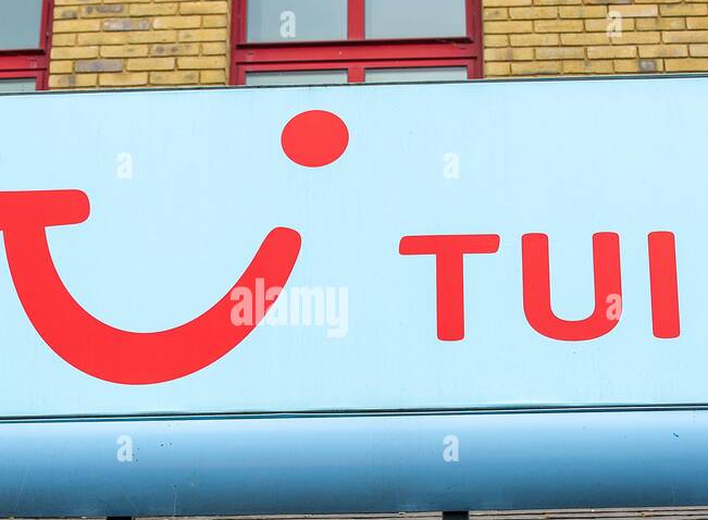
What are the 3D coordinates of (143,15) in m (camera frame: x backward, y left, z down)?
(-8.49, 1.10, -1.27)

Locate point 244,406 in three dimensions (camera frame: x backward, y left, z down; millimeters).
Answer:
(-6227, 423, 563)

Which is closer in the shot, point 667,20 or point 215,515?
point 215,515

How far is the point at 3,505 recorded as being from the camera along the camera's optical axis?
242 inches

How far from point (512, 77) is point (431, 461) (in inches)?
71.6

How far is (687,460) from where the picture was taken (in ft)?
20.0

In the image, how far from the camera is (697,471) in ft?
20.0

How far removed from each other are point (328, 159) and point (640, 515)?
2.00m

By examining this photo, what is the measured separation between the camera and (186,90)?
6.89 metres

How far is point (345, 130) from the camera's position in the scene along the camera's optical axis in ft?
22.4

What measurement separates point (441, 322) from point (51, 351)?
60.7 inches

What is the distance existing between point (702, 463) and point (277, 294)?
1.76 m

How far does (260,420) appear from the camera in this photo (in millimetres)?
6207

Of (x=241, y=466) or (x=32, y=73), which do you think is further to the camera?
(x=32, y=73)

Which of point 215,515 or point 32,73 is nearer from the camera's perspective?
point 215,515

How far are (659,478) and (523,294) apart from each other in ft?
2.95

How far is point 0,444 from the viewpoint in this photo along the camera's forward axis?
244 inches

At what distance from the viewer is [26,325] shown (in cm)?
643

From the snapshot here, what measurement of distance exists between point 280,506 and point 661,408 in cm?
149

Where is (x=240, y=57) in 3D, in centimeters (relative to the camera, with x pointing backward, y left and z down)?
(-856, 59, -106)

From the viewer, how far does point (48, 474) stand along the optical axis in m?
6.15
